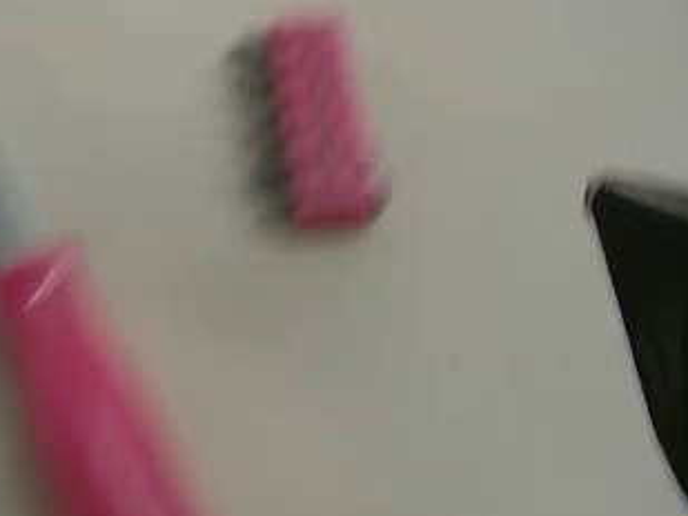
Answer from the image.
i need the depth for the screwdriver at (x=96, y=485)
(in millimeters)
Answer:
139 mm
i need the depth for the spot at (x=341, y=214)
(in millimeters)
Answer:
180 mm
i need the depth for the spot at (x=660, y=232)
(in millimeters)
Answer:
88 mm
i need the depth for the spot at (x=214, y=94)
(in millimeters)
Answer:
193 mm
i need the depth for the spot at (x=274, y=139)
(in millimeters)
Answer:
190 mm
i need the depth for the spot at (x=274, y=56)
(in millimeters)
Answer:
195 mm
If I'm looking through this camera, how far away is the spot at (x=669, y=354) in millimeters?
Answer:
88 mm
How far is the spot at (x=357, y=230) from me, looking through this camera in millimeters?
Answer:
182 mm
